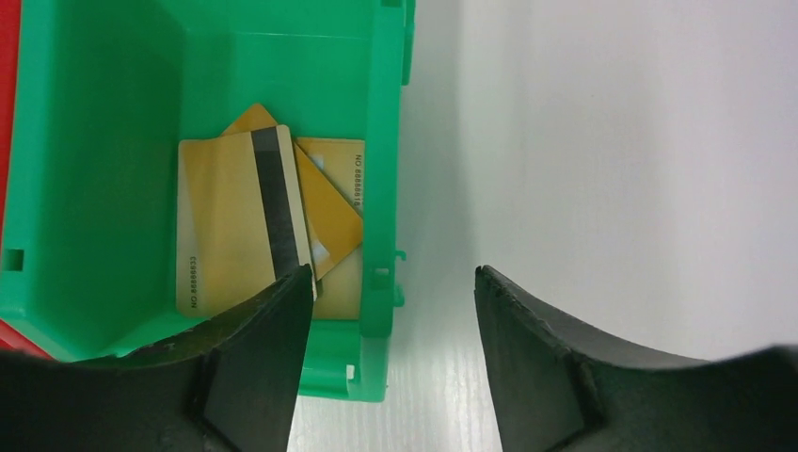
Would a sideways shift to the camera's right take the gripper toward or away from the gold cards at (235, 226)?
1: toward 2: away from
2
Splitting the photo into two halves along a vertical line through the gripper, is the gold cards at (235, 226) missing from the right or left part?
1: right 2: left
1
